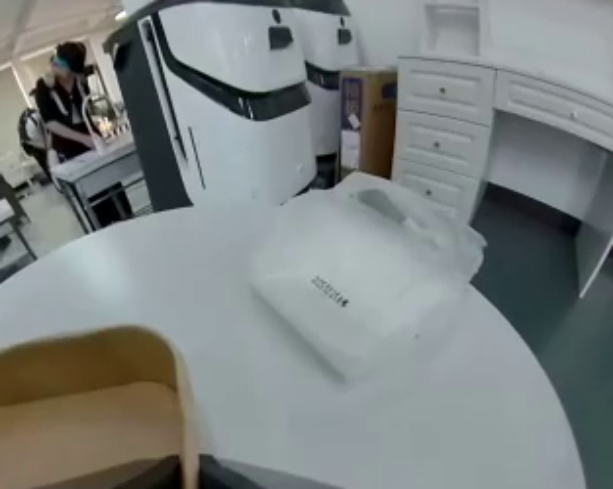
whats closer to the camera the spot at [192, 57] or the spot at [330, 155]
The spot at [192, 57] is closest.
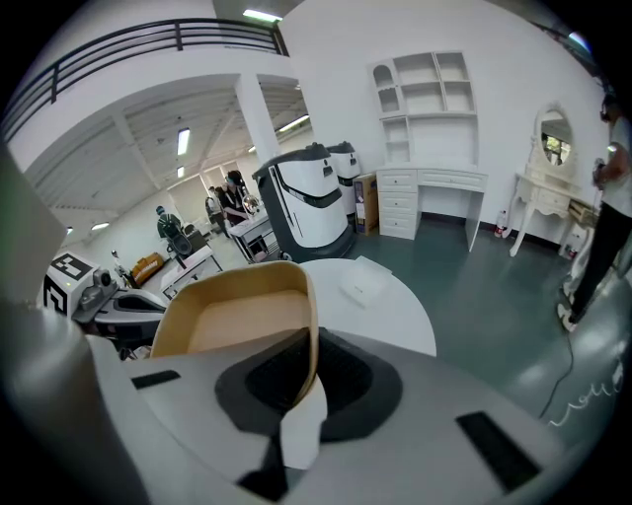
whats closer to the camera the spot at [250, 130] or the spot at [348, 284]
The spot at [348, 284] is closest.
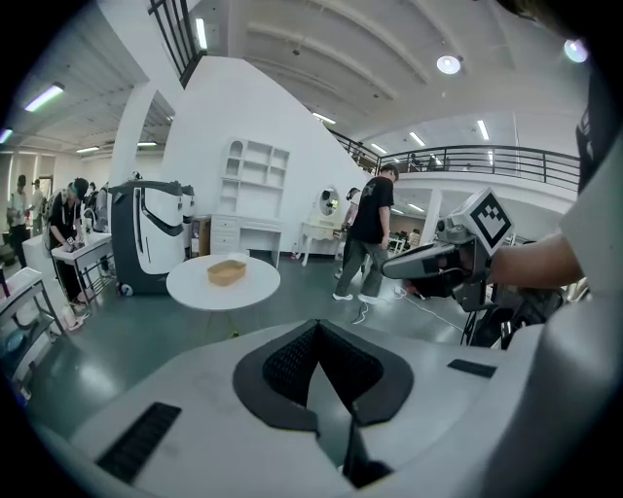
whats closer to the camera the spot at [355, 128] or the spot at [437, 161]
The spot at [437, 161] is closest.
